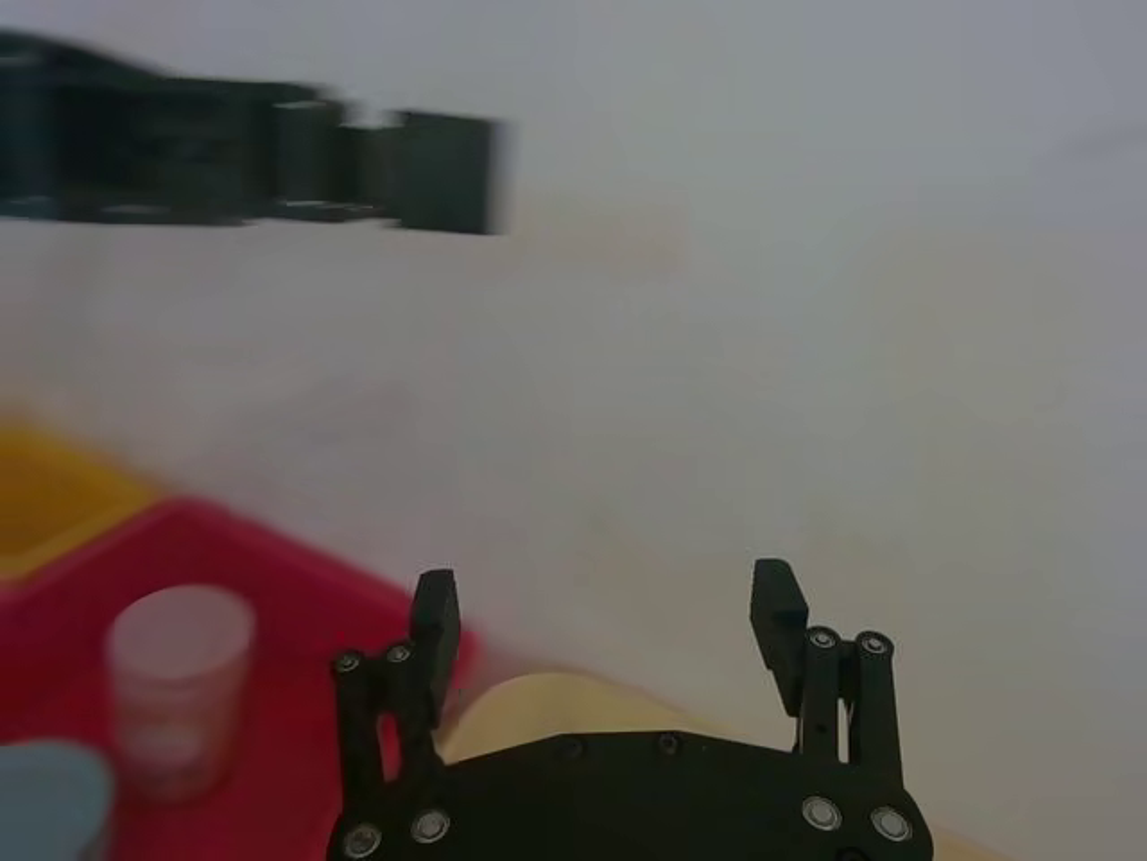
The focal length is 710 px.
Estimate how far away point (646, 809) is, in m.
0.102
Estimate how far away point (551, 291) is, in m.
0.278
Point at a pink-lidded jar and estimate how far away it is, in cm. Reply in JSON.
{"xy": [181, 641], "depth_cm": 26.8}
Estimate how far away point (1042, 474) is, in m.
0.244
